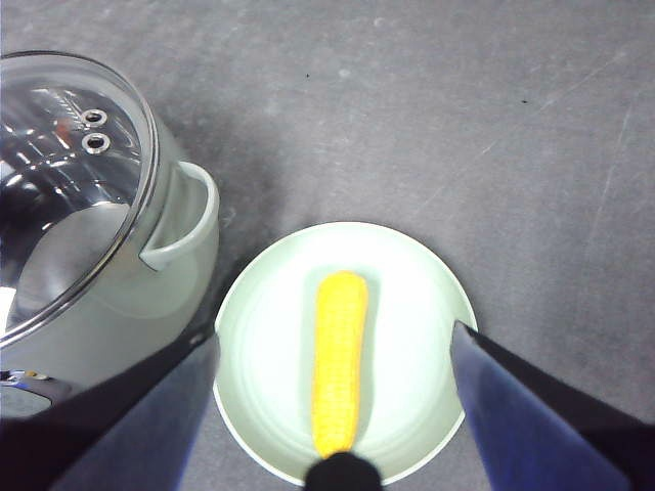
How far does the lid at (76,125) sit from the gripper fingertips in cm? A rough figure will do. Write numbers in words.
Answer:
Thirty-five centimetres
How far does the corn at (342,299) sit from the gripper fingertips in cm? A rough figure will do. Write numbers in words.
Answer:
Twenty-one centimetres
